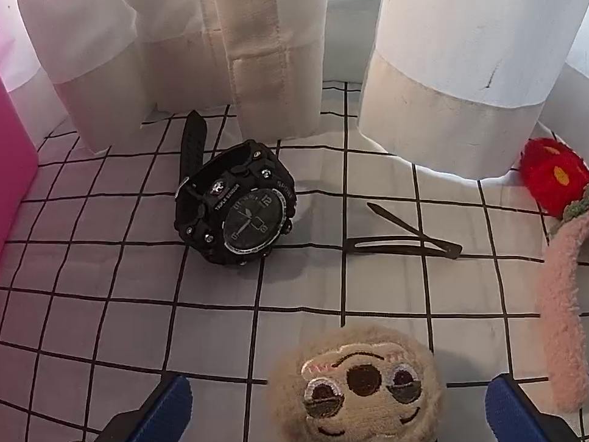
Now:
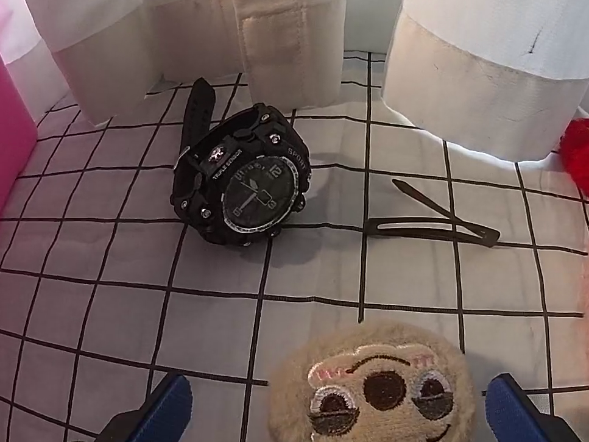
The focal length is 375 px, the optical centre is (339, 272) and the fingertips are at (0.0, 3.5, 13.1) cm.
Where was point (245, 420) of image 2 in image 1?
[248, 413]
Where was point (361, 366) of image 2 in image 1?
[344, 361]
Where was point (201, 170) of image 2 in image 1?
[203, 201]
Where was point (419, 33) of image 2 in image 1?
[390, 72]
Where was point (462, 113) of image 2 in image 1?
[428, 141]
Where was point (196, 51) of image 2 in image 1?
[188, 84]
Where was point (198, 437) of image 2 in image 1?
[206, 429]
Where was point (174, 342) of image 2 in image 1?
[181, 350]
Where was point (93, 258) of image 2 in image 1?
[102, 278]
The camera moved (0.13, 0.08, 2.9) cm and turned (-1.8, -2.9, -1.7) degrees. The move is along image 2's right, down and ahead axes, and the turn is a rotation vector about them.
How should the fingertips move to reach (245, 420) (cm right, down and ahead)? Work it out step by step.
Same point in image 1: (248, 413)
Lens distortion: large, but it mostly cancels out here
Corrected for the turn = (248, 413) rotated by (1.8, 2.9, 1.7) degrees = (265, 396)
Parallax in y = 396 - 420 = -24 px
Pixels from centre = 396 - 272 = 124 px
Depth = (focal length · move down - pixels from centre · move ahead) / parallax = (375 · 0.08 - 124 · 2.9) / (-24) = (30 - 359.6) / (-24) = -329.6 / (-24) = 13.7 cm
Right of the camera ≈ -3.7 cm
Down from the camera ≈ 5.9 cm
From the fingertips = (right, down, depth) - fingertips = (-3.7, 5.9, 13.7) - (0.0, 3.5, 13.1) = (-3.7, 2.4, 0.6) cm
If I closed now, would that point be between the fingertips? no
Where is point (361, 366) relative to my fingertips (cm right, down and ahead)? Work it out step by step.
Same point in image 1: (344, 361)
Lens distortion: small
Corrected for the turn = (344, 361) rotated by (1.8, 2.9, 1.7) degrees = (360, 349)
Parallax in y = 349 - 366 = -17 px
Pixels from centre = 349 - 272 = 77 px
Depth = (focal length · move down - pixels from centre · move ahead) / parallax = (375 · 0.08 - 77 · 2.9) / (-17) = (30 - 223.3) / (-17) = -193.3 / (-17) = 11.4 cm
Right of the camera = (x - centre x) · depth / focal length = (361 - 339) · 11.4 / 375 = 0.7 cm
Down from the camera = (y - centre y) · depth / focal length = (366 - 272) · 11.4 / 375 = 2.9 cm
From the fingertips = (right, down, depth) - fingertips = (0.7, 2.9, 11.4) - (0.0, 3.5, 13.1) = (0.7, -0.6, -1.7) cm
If I closed now, would that point be between the fingertips? yes
